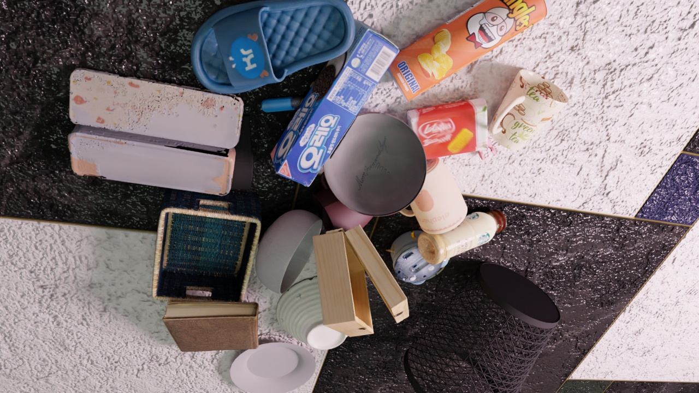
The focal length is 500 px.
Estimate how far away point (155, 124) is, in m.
0.65
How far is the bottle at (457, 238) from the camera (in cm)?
84.4
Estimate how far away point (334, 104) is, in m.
0.65
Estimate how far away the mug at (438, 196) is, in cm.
79.7
